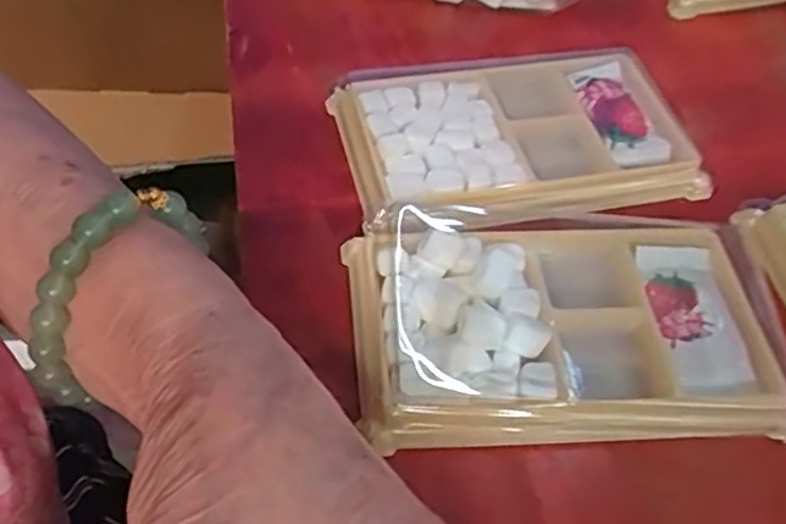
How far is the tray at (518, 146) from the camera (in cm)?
28.9
